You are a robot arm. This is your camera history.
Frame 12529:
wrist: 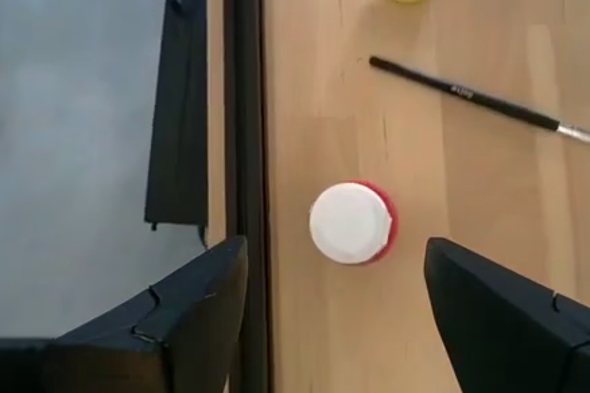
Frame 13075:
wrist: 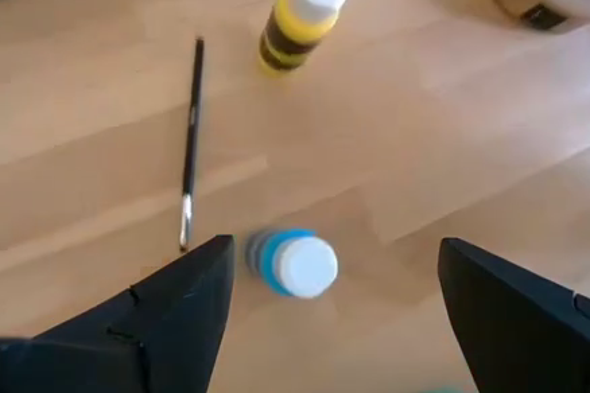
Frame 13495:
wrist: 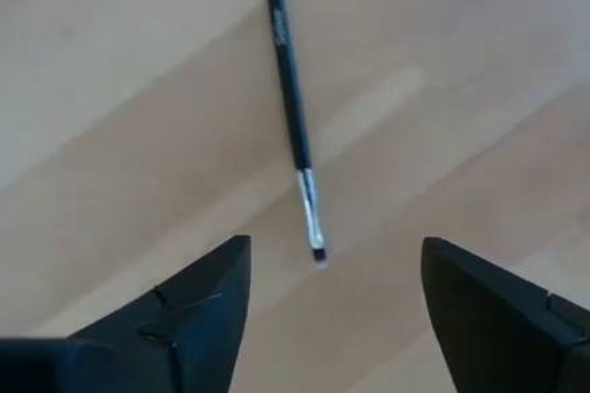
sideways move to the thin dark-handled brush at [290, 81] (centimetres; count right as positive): -1.2
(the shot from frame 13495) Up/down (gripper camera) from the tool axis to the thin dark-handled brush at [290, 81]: up
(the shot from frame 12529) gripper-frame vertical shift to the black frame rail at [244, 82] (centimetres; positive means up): 2.2
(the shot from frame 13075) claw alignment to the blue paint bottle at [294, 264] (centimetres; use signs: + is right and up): [-1.1, -4.6]
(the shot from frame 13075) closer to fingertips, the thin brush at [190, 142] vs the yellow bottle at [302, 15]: yellow bottle
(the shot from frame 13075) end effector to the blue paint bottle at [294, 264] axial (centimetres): 7.2
